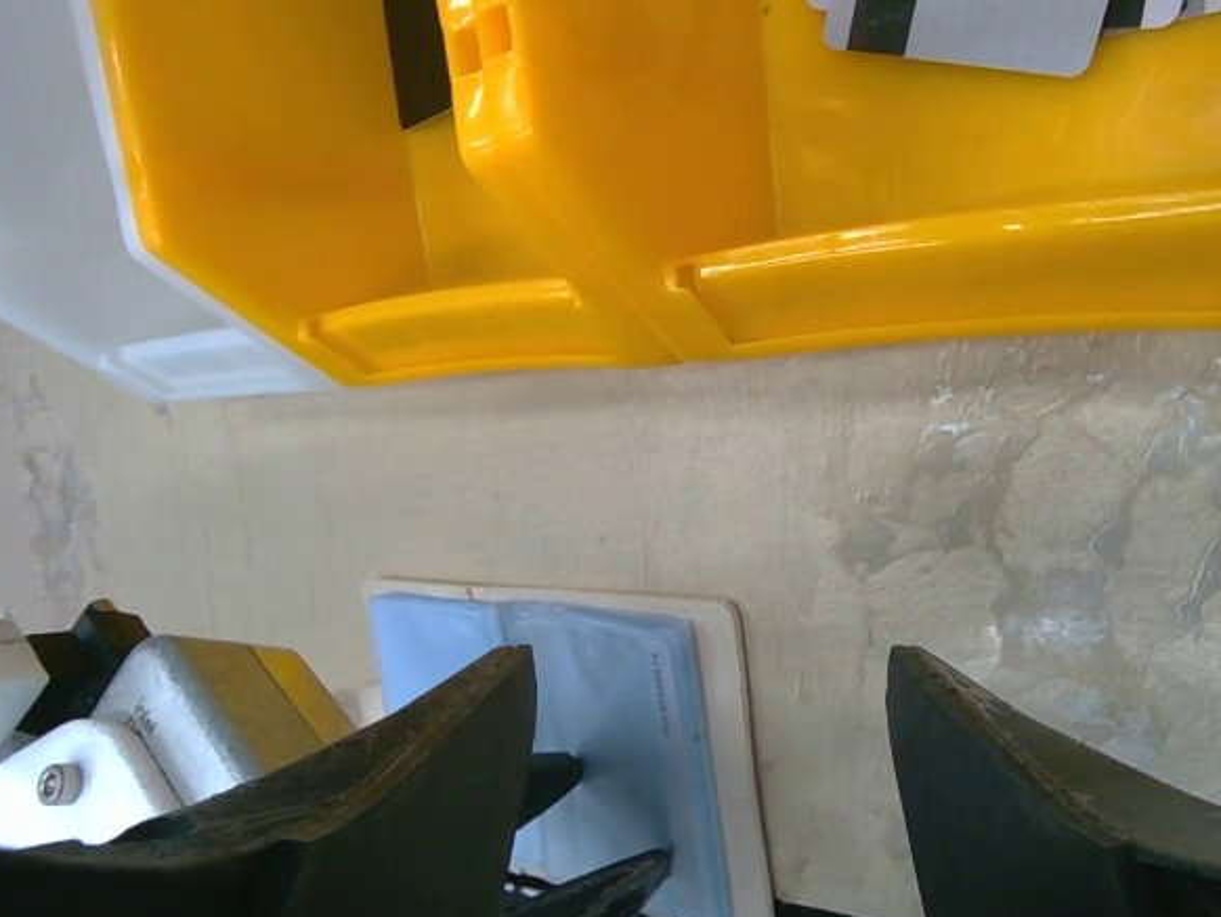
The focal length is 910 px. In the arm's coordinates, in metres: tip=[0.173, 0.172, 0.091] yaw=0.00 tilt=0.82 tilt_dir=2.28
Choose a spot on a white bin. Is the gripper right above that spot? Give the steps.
White bin: pixel (1, 231)
Going straight down, the gripper lands at: (910, 564)
Error right in the image ≈ -0.271 m
Error up in the image ≈ 0.083 m
Image right, in the arm's axes = (cos(yaw), sin(yaw)) = (cos(0.00), sin(0.00)) = (1.000, 0.000)
Image up, in the arm's axes = (-sin(yaw), cos(yaw)) = (0.000, 1.000)
Move = error right × image right + error up × image up = -0.271 × (1.000, 0.000) + 0.083 × (0.000, 1.000) = (-0.271, 0.083) m
Goal = tip + move = (0.173, 0.172) + (-0.271, 0.083) = (-0.098, 0.255) m
Distance to move = √((-0.271)² + 0.083²) = 0.283 m
Lined up (within 0.02 m)? 0.283 ≥ 0.02, so no
